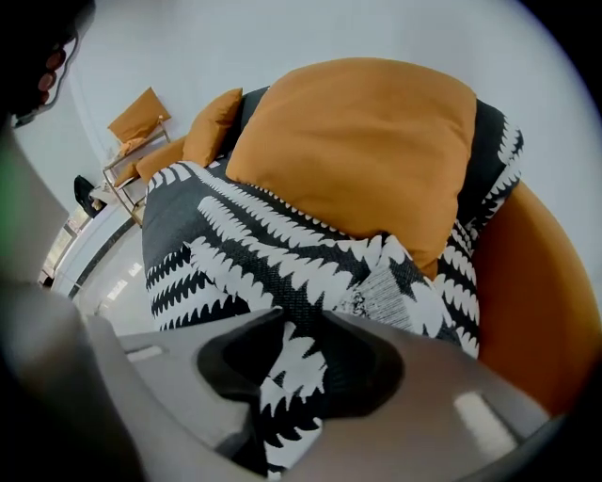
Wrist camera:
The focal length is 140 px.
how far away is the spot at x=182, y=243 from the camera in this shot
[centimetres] 21 centimetres
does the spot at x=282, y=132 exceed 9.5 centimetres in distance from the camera yes
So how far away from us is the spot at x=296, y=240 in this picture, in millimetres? 188 millimetres
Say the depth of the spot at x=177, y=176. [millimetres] 458 millimetres
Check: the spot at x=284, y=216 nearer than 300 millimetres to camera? yes
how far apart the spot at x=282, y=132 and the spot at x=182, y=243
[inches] 11 inches
